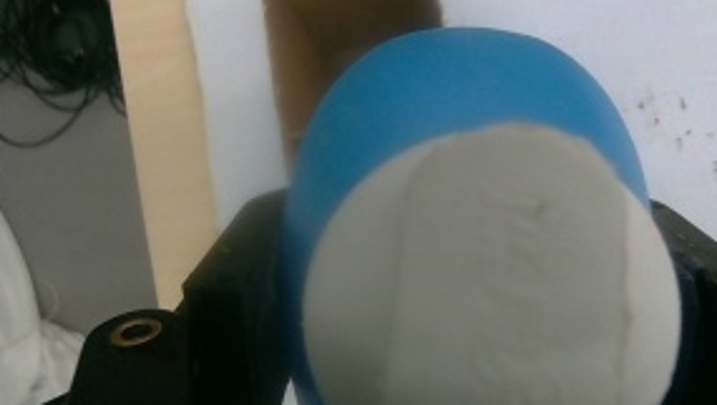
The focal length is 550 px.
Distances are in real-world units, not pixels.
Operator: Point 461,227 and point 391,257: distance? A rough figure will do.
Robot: 1 cm
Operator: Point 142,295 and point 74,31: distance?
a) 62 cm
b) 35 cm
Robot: a)
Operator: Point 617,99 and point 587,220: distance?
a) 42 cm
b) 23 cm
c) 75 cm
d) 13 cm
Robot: a)
